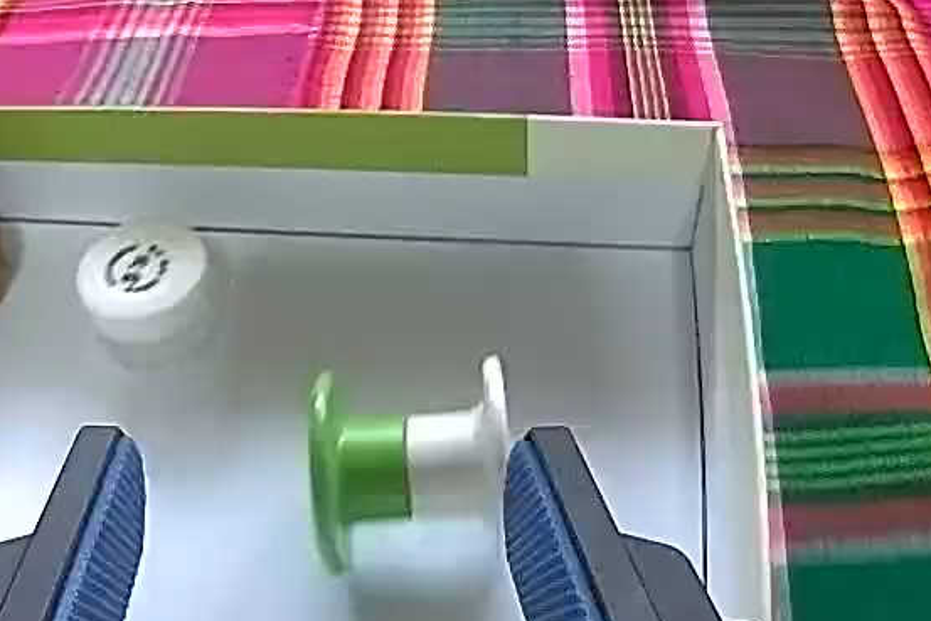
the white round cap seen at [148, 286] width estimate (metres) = 0.03
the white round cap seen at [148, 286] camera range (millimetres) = 198
